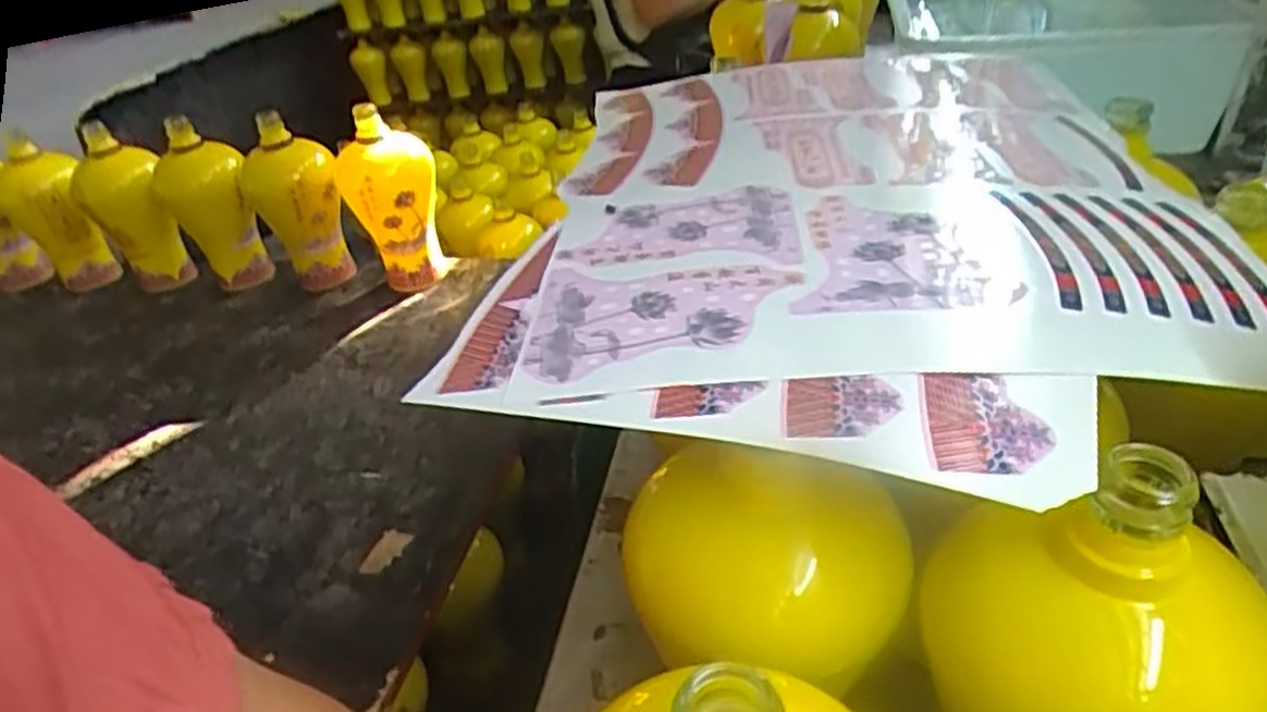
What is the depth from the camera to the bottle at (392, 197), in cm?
91.1
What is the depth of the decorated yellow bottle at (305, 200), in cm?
92.4
